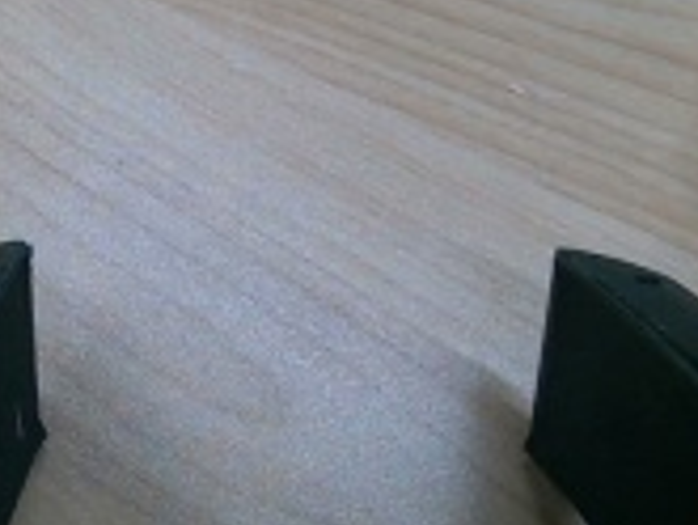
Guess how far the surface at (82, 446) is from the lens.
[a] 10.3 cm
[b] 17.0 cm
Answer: a
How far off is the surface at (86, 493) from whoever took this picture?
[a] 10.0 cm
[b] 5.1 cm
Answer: a
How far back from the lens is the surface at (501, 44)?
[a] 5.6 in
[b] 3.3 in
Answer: a
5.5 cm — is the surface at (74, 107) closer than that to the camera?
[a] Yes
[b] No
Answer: b
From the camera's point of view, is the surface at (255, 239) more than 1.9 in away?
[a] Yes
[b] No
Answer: a
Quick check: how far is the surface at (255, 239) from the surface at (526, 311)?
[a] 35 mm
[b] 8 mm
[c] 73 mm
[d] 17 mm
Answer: a
